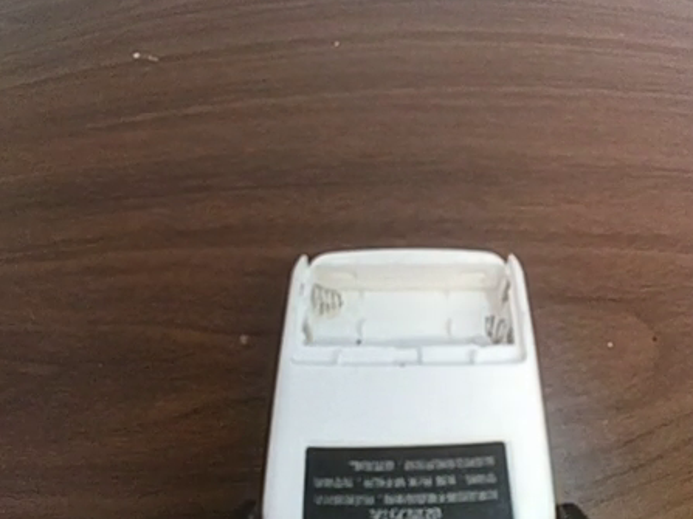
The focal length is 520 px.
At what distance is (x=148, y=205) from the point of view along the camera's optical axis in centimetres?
15.5

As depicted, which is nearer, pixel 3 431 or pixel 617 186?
pixel 3 431

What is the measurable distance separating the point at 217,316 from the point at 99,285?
39 mm

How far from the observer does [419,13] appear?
211mm

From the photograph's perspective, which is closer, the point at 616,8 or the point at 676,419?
the point at 676,419

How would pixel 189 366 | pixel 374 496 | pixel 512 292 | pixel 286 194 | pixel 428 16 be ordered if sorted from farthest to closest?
1. pixel 428 16
2. pixel 286 194
3. pixel 189 366
4. pixel 512 292
5. pixel 374 496

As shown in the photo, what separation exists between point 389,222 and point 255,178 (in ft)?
0.146

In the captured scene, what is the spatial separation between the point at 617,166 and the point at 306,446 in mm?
143

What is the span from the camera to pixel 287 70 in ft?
0.620

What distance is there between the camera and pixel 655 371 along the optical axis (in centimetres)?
12.4

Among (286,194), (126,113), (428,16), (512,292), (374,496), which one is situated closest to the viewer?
(374,496)

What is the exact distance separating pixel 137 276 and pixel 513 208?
0.114 metres

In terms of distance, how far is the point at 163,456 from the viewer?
0.378ft

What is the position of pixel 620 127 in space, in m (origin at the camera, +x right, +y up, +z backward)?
(0.103, 0.051, -0.174)

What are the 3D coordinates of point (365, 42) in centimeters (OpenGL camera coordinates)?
(0.6, 8.7, -19.8)

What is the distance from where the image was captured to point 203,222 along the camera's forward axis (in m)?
0.151

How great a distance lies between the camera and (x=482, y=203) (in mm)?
154

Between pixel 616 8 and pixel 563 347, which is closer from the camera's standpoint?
pixel 563 347

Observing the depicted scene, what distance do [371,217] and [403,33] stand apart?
0.098 meters

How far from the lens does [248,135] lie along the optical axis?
17.0 cm

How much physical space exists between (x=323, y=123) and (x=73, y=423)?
12.1 centimetres

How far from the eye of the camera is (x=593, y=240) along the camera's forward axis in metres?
0.147

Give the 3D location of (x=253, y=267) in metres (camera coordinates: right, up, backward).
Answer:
(-0.026, -0.002, -0.143)
